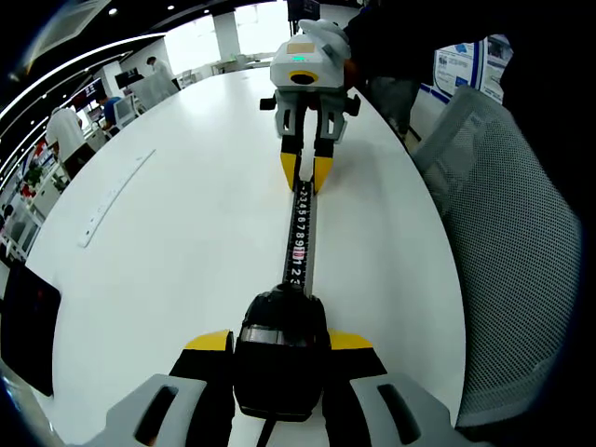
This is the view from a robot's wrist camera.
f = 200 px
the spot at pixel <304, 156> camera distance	29.4 centimeters
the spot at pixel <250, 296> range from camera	17.7 centimeters
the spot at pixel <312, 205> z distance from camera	23.3 centimeters
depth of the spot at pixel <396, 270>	18.0 centimeters
